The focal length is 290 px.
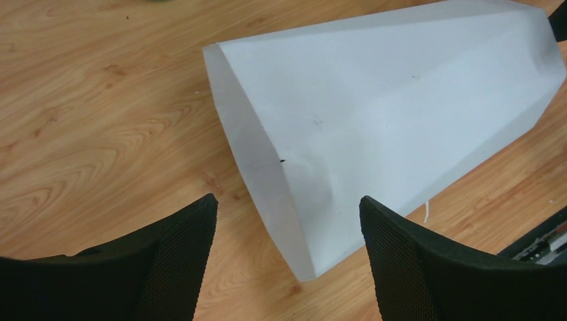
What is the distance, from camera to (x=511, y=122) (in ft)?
0.790

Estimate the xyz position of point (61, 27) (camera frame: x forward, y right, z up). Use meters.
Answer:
(0.339, -0.271, 0.162)

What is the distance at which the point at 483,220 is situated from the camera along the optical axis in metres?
0.409

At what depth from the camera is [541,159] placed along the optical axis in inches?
16.76

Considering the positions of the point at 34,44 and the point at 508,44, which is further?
the point at 34,44

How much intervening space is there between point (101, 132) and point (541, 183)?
23.96 inches

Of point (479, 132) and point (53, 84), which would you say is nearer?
point (479, 132)

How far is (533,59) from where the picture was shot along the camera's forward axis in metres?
0.248

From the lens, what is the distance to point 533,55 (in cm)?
24.8

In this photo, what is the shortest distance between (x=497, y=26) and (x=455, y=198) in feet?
0.791

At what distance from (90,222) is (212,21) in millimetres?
286

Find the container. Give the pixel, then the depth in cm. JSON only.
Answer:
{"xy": [401, 101], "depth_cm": 19.1}

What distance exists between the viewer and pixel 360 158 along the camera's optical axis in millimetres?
181

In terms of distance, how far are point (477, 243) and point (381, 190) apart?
1.030 feet

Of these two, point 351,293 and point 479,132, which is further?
point 351,293

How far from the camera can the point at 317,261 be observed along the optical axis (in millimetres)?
189

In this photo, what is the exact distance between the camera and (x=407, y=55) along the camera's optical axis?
202 mm

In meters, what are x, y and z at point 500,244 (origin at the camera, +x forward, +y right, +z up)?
(0.412, 0.306, -0.117)
